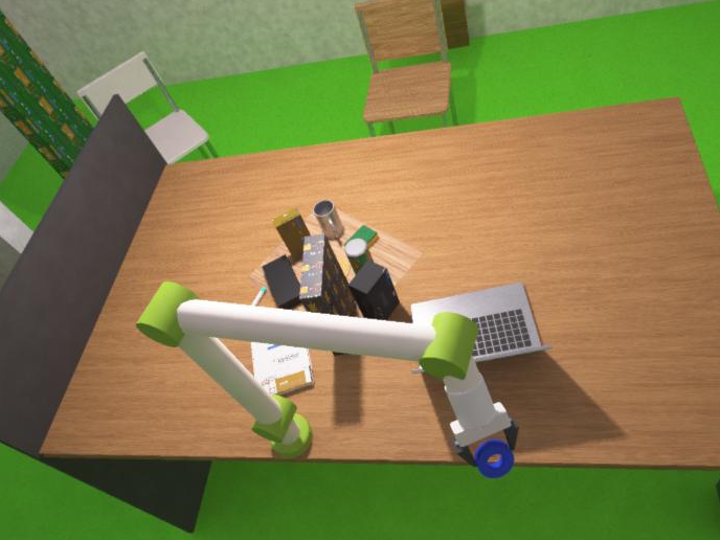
I want to know how far the can at pixel [357, 253] is from the camera.
A. 489 cm
B. 855 cm
C. 160 cm
D. 279 cm
Answer: C
Estimate the camera's range to the box at pixel [374, 292].
A. 147 cm
B. 69 cm
Answer: A
Estimate, in the real 3D scene, the distance from point [360, 244] to the box at pixel [374, 292].
A. 6 cm
B. 13 cm
C. 9 cm
D. 19 cm
Answer: D
nearer the camera? point [485, 310] or point [251, 189]
A. point [485, 310]
B. point [251, 189]
Answer: A
